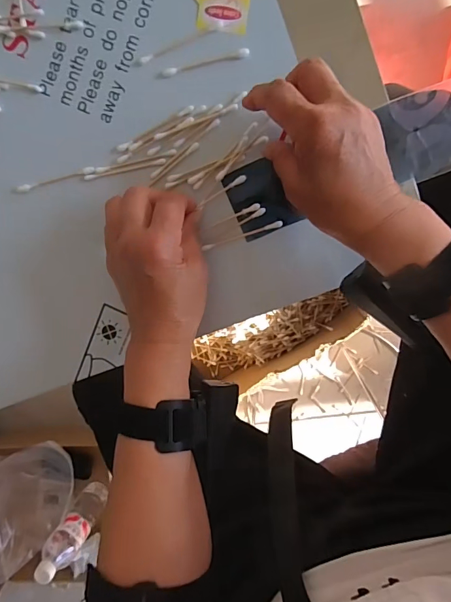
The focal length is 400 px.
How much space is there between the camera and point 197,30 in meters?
0.31

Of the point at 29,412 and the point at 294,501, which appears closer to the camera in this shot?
the point at 294,501

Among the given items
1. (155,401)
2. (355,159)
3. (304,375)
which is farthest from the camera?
(304,375)

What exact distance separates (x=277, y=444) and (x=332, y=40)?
35.6 cm

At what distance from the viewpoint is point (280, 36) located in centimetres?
30.9

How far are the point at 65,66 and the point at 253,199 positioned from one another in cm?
19.2

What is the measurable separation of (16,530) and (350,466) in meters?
0.85

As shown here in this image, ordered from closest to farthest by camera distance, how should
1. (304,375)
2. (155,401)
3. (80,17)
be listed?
1. (155,401)
2. (80,17)
3. (304,375)

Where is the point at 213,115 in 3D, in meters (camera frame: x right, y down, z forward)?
(-0.010, -0.153, 0.322)

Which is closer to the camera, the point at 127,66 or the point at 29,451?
the point at 127,66

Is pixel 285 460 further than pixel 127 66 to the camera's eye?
Yes

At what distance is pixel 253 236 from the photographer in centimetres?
34.3

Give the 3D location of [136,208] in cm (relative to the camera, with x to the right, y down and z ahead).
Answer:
(-6.6, -6.9, 29.4)

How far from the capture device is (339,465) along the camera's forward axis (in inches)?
16.00

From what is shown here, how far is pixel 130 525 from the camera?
0.859 feet

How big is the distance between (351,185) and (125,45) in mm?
225

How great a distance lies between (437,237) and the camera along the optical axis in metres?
0.24

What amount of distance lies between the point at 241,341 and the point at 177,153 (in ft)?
1.56

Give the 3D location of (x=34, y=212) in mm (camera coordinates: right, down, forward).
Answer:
(-171, -80, 355)

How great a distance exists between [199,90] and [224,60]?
0.03m

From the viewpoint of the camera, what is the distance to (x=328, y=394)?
83.1cm

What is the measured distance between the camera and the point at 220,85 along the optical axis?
317 mm

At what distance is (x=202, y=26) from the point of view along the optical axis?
12.30 inches
